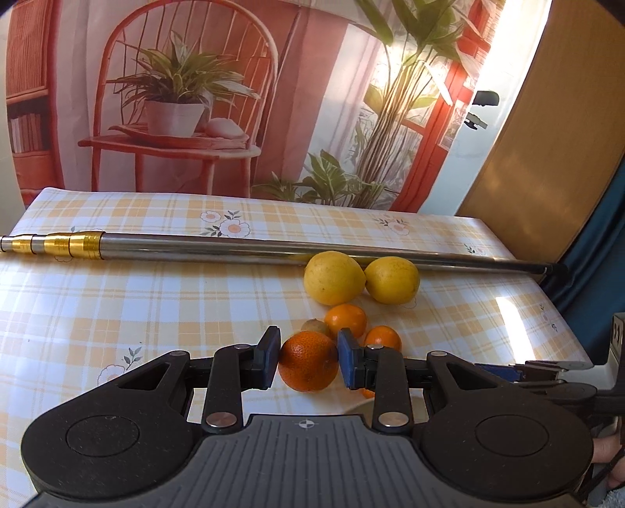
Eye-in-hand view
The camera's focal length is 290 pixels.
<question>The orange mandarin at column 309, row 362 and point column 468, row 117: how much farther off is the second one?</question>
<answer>About 25.9 inches.</answer>
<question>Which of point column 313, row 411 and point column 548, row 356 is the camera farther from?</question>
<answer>Point column 548, row 356.</answer>
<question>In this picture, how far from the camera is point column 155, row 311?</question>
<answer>About 9.4 inches.</answer>
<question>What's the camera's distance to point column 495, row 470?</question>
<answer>About 1.5 inches.</answer>
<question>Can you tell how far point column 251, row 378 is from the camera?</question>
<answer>About 3.8 inches.</answer>
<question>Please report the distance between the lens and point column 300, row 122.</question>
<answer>About 24.4 inches.</answer>
